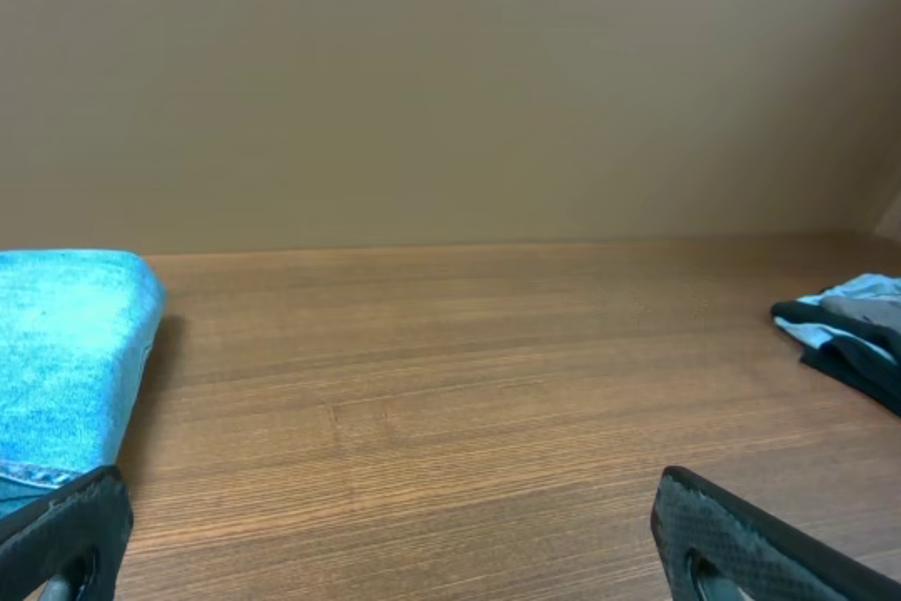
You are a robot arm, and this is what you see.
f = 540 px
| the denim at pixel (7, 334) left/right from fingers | Left by 247 millimeters. |
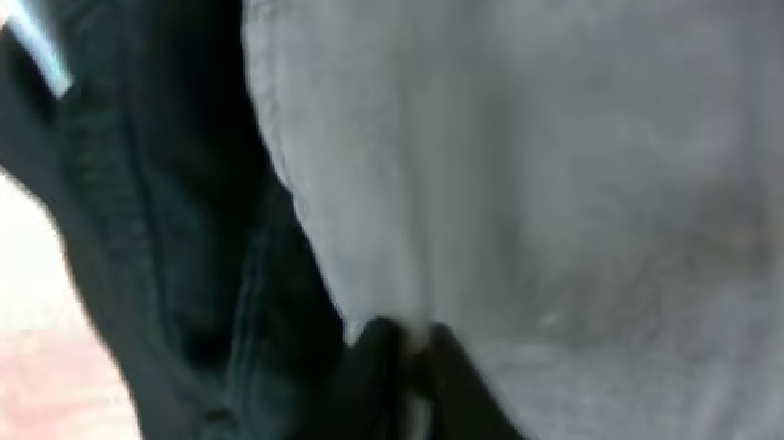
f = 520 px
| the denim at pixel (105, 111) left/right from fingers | Left by 56 millimeters. |
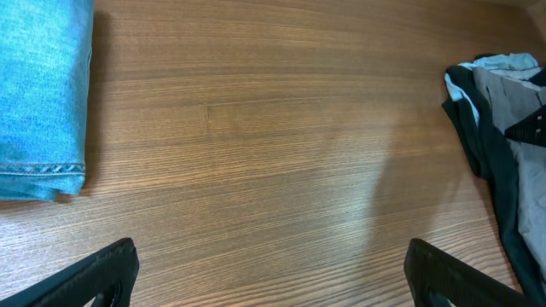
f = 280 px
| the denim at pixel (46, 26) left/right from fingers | Left by 227 millimeters. |
